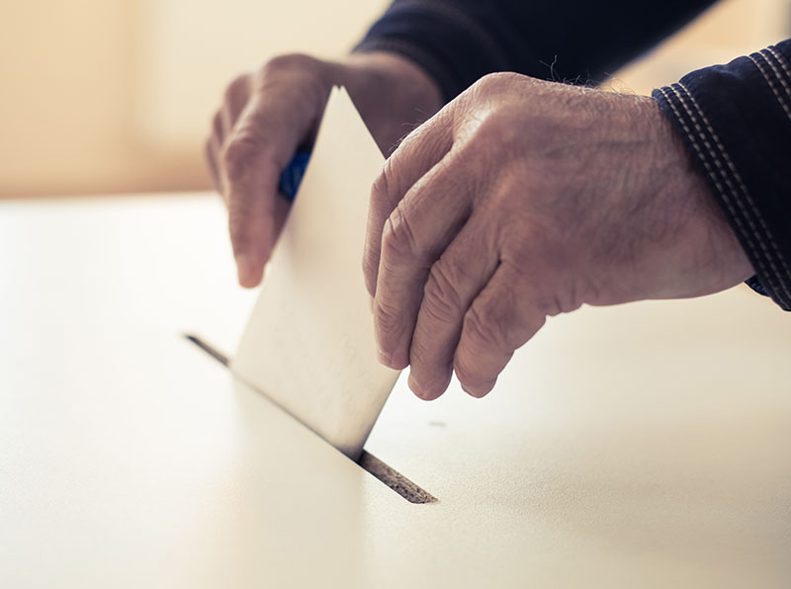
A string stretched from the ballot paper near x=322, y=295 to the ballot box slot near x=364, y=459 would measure 7.1cm.
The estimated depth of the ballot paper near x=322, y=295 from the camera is 54.2cm.
